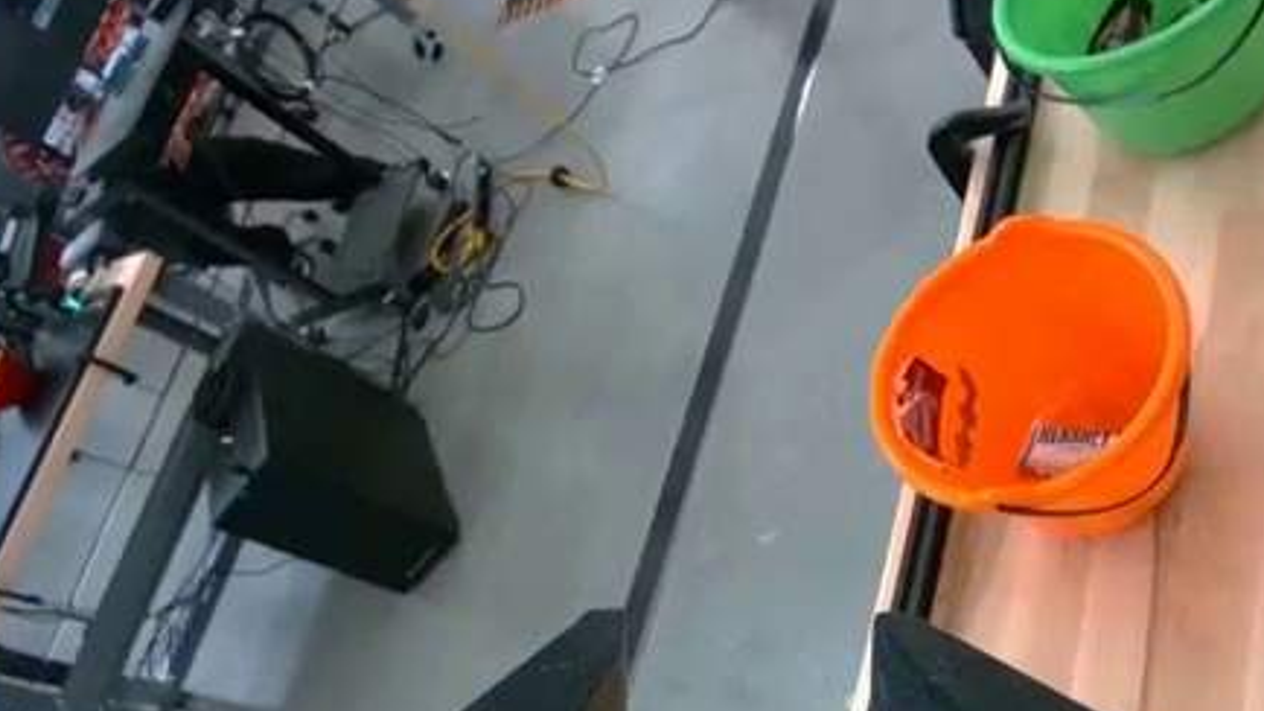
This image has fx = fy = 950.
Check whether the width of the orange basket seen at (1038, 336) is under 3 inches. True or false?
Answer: false
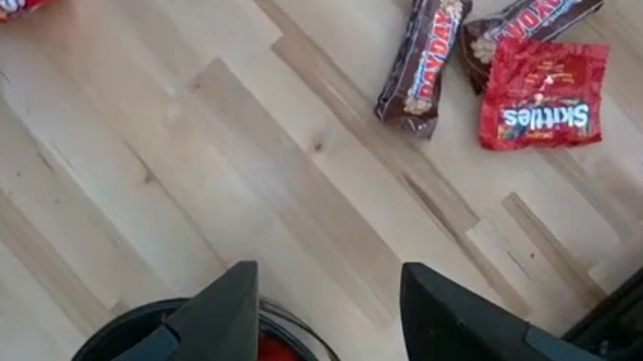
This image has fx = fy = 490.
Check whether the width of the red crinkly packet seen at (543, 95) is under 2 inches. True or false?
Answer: false
